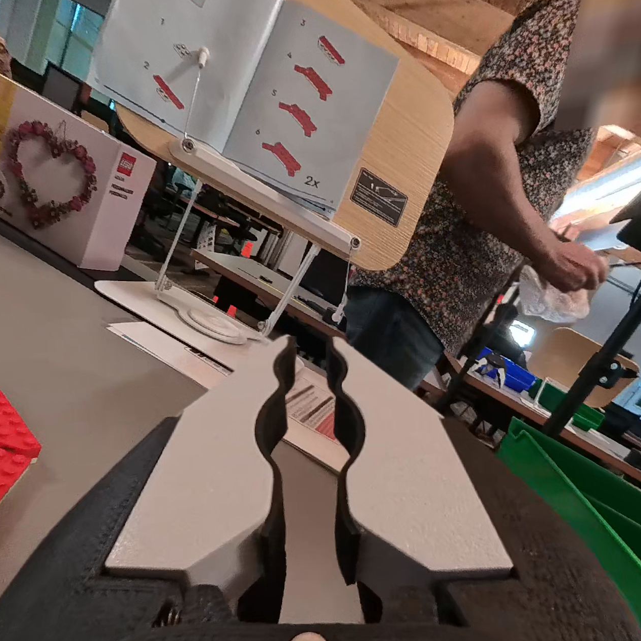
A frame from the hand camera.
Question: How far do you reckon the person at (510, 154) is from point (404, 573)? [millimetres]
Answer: About 688 mm

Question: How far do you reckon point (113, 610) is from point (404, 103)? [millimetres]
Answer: About 548 mm

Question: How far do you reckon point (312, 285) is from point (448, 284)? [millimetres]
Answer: About 1944 mm

